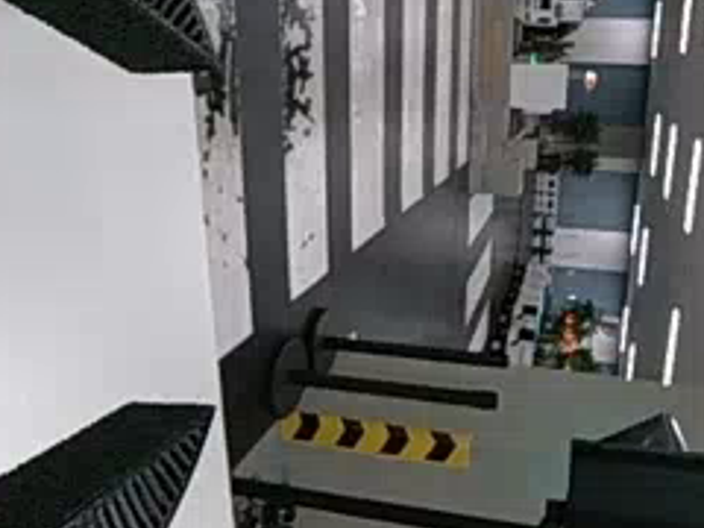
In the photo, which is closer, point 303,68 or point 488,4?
point 303,68

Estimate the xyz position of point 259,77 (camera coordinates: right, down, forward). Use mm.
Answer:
(-318, -663, 2294)

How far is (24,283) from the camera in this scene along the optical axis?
0.490 metres

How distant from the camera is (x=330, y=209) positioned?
9.981 ft

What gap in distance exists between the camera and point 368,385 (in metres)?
2.531

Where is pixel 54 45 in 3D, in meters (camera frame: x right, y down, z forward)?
(-0.214, -0.160, 0.489)

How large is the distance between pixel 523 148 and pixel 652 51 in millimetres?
6349

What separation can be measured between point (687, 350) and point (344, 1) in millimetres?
6512

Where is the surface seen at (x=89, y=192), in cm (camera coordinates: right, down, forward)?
(-20.5, -5.8, 53.6)

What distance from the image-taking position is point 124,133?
565 mm

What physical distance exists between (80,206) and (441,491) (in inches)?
92.97

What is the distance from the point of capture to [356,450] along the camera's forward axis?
8.579 ft

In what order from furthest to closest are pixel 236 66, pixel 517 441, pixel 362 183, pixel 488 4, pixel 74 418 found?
pixel 488 4 > pixel 362 183 > pixel 517 441 > pixel 236 66 > pixel 74 418

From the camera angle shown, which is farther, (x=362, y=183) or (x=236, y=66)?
(x=362, y=183)

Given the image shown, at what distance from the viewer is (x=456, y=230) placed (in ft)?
20.109

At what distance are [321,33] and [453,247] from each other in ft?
11.932

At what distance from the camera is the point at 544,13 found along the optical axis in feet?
27.259

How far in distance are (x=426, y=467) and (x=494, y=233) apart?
22.041 ft

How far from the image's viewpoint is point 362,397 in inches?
112.98

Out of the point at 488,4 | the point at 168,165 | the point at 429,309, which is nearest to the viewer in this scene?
the point at 168,165

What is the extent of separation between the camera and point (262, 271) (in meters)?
2.477

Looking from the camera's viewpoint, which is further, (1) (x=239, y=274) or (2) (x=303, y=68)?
(2) (x=303, y=68)

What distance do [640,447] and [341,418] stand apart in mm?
1363
